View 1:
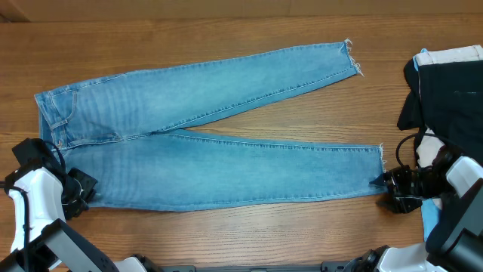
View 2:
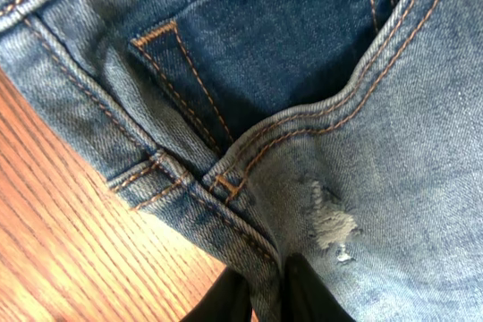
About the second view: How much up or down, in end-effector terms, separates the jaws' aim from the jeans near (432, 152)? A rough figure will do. Up: 21 mm
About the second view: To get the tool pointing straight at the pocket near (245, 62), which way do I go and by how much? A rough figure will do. Left: 10 mm, up: 56 mm
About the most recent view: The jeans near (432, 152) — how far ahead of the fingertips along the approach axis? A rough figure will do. 43 mm
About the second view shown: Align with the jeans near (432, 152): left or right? Right
